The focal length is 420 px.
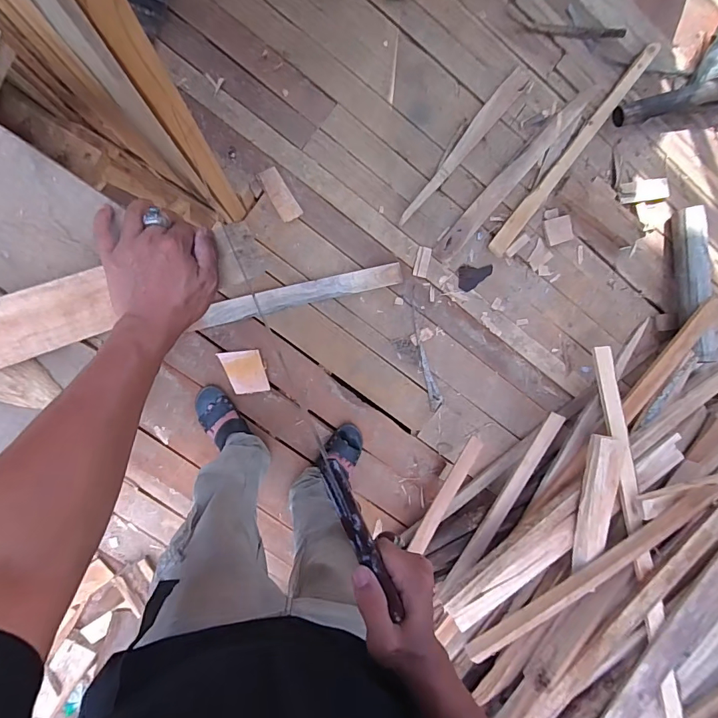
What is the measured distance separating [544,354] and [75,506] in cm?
127.4

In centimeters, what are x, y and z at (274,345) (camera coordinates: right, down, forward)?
(-24.0, -3.9, 120.2)

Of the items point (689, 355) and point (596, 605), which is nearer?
point (596, 605)

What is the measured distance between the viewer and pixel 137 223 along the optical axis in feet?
1.324

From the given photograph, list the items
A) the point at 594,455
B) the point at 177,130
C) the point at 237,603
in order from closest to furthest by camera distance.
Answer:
1. the point at 237,603
2. the point at 177,130
3. the point at 594,455

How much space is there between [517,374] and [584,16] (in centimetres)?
107.1

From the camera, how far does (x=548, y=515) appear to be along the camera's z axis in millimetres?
1103

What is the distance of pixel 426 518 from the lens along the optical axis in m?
1.150

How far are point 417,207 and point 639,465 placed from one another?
0.944 meters

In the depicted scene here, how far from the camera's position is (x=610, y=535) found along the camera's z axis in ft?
3.651

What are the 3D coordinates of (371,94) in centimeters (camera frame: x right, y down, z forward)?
(3.4, -73.5, 117.0)

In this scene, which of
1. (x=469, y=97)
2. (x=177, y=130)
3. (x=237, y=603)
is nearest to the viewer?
(x=237, y=603)

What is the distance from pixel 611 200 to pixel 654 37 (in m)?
0.508

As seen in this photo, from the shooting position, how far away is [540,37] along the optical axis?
1.234 meters

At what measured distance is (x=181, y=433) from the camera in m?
1.203

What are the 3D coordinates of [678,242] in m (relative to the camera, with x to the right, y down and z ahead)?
(0.956, -0.347, 1.262)

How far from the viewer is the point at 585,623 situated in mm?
1079

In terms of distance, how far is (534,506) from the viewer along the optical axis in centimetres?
119.0

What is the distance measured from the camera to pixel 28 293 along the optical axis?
38.7cm

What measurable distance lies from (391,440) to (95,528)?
1.025 metres

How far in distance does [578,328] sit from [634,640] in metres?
0.831

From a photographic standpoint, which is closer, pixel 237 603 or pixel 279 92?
pixel 237 603
